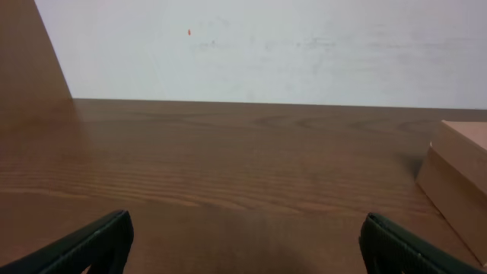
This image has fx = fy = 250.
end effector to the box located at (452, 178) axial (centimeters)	17.0
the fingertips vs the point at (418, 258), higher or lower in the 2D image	higher
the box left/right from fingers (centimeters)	right: 24.7
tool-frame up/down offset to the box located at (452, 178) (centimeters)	down: 10.0
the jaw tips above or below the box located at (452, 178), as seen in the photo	below
